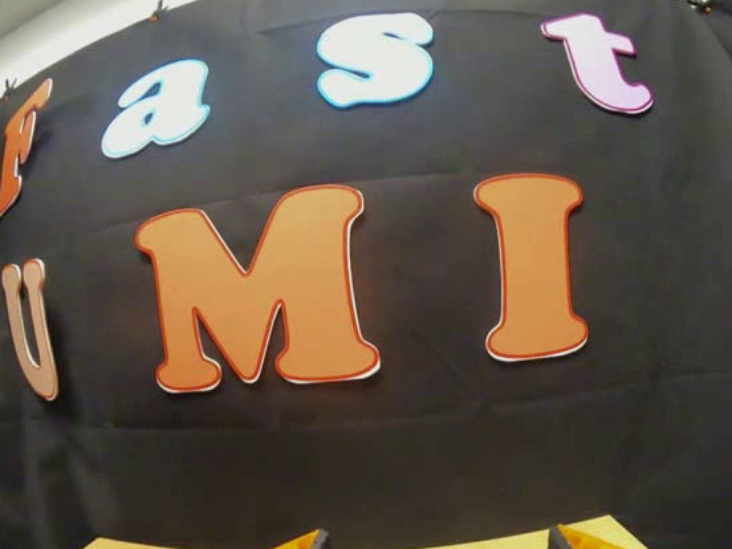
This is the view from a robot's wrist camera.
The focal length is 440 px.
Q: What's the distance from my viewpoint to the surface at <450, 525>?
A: 57.7 centimeters
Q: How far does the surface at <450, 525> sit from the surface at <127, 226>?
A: 76.4 centimeters
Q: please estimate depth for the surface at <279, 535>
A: 58.3 centimeters
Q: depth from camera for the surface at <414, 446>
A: 57.4 centimeters
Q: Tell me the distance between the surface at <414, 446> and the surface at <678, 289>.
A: 54.3 centimeters
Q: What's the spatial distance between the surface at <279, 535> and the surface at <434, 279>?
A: 54.7 centimeters
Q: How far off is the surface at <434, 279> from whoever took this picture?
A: 57.6 centimeters
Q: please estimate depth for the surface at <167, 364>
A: 58.0 centimeters
